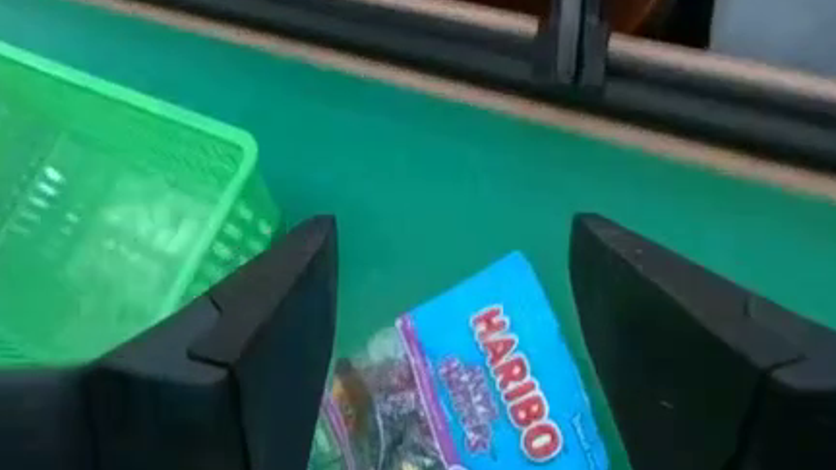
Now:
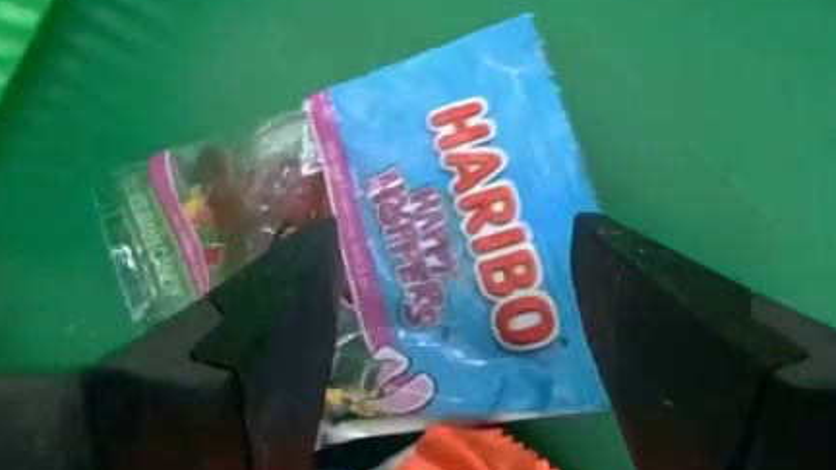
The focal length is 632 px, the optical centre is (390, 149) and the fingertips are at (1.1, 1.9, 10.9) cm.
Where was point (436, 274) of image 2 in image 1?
[484, 417]
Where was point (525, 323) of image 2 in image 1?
[541, 442]
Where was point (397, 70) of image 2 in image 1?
[449, 293]
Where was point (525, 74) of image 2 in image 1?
[524, 288]
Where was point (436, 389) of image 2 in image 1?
out of view
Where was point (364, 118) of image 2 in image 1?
[431, 325]
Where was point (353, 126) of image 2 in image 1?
[425, 330]
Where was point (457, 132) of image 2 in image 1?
[488, 327]
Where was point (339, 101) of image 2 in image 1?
[415, 315]
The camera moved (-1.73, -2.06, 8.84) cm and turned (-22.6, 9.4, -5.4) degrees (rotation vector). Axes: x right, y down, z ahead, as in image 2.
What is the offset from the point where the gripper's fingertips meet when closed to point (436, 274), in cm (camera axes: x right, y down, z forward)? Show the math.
Match in image 1: (484, 417)
Lens distortion: small
With the camera's turn undone = (484, 417) rotated by (22.6, -9.4, 5.4) degrees = (363, 154)
Disparity in y = 154 - 274 = -120 px
Pixels from centre = 154 - 149 = 5 px
Depth = (focal length × move down - pixels from centre × move ahead) / disparity = (632 × (-2.06) - 5 × 8.84) / (-120) = (-1301.92 - 44.2) / (-120) = -1346.12 / (-120) = 11.2 cm
Right of the camera = (x - centre x) × depth / focal length = (436 - 390) × 11.2 / 632 = 0.8 cm
Down from the camera = (y - centre y) × depth / focal length = (274 - 149) × 11.2 / 632 = 2.2 cm
From the fingertips = (right, down, depth) - fingertips = (0.8, 2.2, 11.2) - (1.1, 1.9, 10.9) = (-0.3, 0.3, 0.3) cm
Is that point where the fingertips would close? yes
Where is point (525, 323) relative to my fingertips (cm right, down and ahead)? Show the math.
Match in image 1: (541, 442)
Lens distortion: small
With the camera's turn undone = (541, 442) rotated by (22.6, -9.4, 5.4) degrees = (411, 177)
Disparity in y = 177 - 323 = -146 px
Pixels from centre = 177 - 149 = 28 px
Depth = (focal length × move down - pixels from centre × move ahead) / disparity = (632 × (-2.06) - 28 × 8.84) / (-146) = (-1301.92 - 247.52) / (-146) = -1549.44 / (-146) = 10.6 cm
Right of the camera = (x - centre x) × depth / focal length = (525 - 390) × 10.6 / 632 = 2.3 cm
Down from the camera = (y - centre y) × depth / focal length = (323 - 149) × 10.6 / 632 = 2.9 cm
From the fingertips = (right, down, depth) - fingertips = (2.3, 2.9, 10.6) - (1.1, 1.9, 10.9) = (1.2, 1.0, -0.3) cm
Is that point where the fingertips would close? yes
